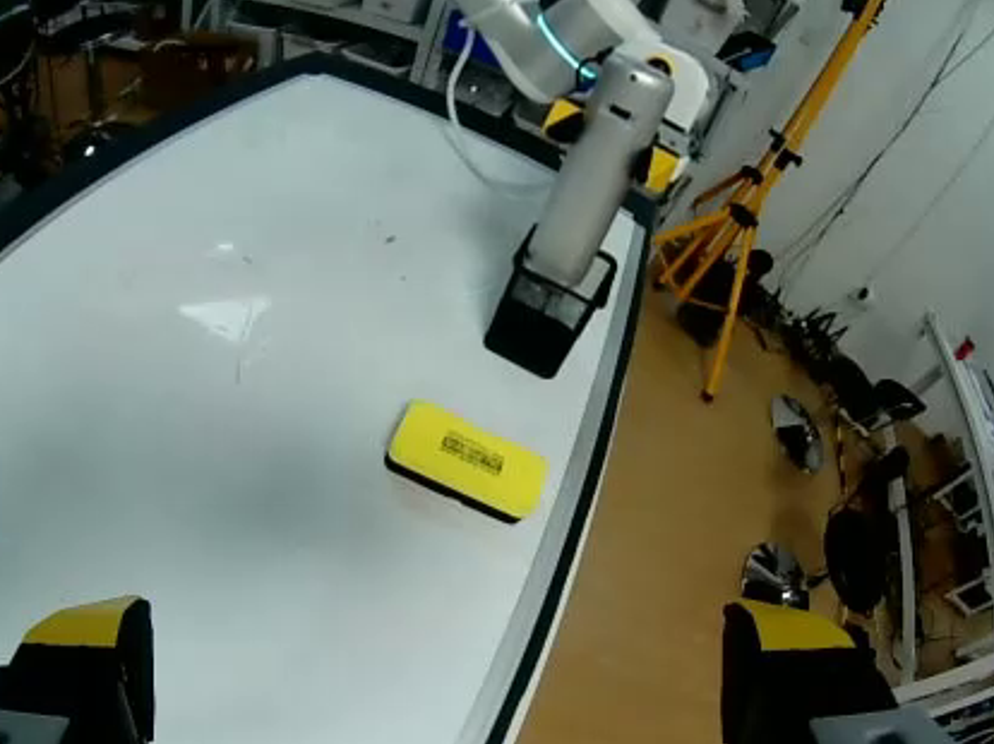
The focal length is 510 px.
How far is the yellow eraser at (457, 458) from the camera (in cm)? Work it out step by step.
Real size ≈ 11.1 cm
Opposite edges: (396, 429), (539, 497)
Size in pixels = √((539 - 396)² + (497 - 429)²) = 158 px
Depth = focal length × real size / size in pixels = 510 × 11.1 / 158 = 35.8 cm
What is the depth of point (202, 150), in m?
0.514
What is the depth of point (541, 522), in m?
0.363
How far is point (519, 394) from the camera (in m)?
0.428
